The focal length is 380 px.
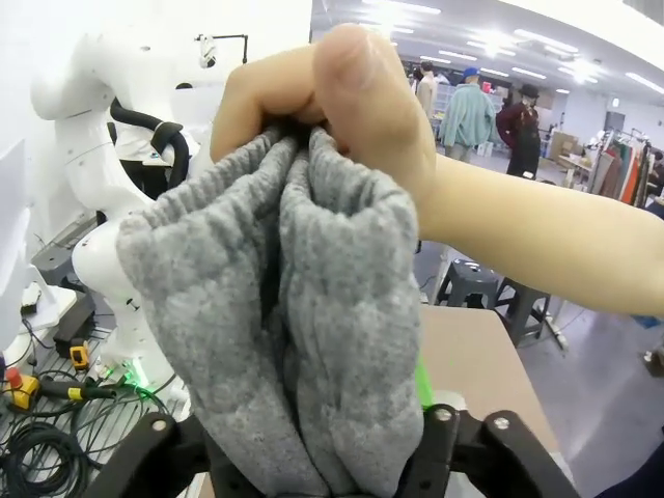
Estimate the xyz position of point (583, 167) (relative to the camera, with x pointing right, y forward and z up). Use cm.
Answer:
(366.5, 451.2, 134.2)

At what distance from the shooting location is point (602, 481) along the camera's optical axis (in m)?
1.159

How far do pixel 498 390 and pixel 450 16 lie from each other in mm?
5384

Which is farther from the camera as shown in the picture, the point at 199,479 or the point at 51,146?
the point at 51,146

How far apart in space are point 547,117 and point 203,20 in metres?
5.743

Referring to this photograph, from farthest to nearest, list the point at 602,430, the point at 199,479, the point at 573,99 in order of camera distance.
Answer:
the point at 573,99
the point at 602,430
the point at 199,479

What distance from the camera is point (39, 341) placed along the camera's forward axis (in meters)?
0.743

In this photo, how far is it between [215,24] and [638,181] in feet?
17.306

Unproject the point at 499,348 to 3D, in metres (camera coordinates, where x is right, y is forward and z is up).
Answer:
(0.378, 0.776, -0.199)

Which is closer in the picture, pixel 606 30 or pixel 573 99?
pixel 606 30

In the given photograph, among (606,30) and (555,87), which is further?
(555,87)

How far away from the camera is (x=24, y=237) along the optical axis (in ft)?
2.564

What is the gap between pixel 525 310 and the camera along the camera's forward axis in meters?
1.937

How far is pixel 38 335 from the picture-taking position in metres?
0.763

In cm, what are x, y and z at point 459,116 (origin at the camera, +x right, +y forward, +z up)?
(124.8, 337.5, 140.4)

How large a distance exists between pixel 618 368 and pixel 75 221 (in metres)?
4.451

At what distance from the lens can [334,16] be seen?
521.0 cm

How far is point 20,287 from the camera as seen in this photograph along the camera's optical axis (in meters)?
0.687

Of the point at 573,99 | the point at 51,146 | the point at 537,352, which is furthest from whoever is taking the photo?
the point at 573,99

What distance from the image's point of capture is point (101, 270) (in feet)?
1.863

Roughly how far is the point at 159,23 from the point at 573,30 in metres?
4.933

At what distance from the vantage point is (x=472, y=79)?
3316 millimetres

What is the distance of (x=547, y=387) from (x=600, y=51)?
4.787 metres
